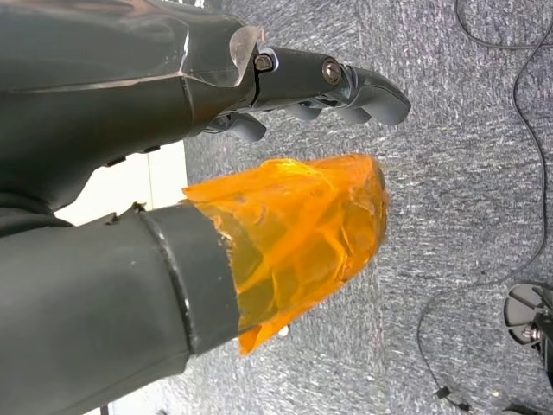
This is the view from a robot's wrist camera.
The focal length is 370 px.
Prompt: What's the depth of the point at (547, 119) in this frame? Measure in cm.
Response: 50.0

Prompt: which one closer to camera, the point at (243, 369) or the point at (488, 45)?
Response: point at (488, 45)

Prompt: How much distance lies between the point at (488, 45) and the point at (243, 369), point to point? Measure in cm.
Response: 110.3

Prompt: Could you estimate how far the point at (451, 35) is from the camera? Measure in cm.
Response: 59.7

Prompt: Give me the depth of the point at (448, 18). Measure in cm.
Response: 59.9

